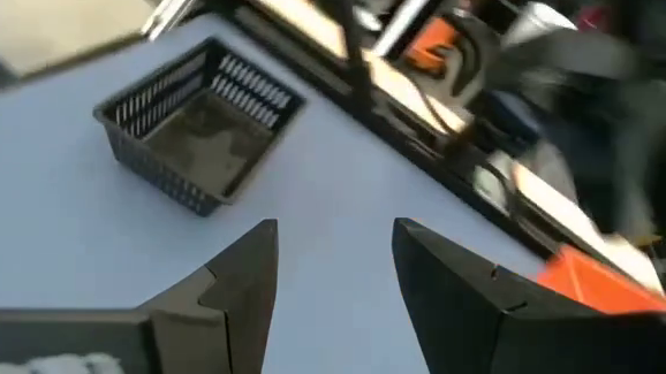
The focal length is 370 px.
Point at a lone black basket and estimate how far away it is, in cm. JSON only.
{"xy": [199, 127], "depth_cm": 34.5}
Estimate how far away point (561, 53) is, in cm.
15.0
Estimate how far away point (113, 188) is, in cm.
27.4
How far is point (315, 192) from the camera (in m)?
0.356
